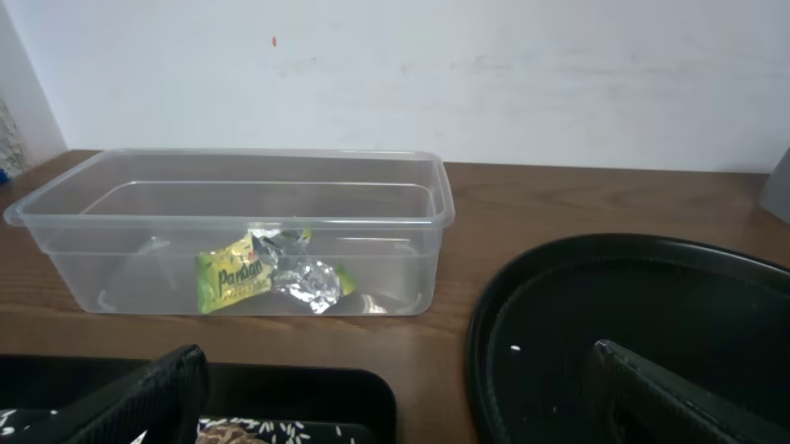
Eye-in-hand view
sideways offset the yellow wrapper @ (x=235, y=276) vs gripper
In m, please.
left by 0.123 meters
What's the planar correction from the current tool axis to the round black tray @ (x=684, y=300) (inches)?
right by 10.0 inches, down by 5.7 inches
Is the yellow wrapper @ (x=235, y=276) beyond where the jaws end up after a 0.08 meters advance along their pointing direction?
yes
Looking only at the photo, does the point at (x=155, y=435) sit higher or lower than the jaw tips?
lower
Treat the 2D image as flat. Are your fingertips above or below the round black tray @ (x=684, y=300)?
below
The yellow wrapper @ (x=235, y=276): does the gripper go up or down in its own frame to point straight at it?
down
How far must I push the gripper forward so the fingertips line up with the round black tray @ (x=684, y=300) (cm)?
21.6 centimeters
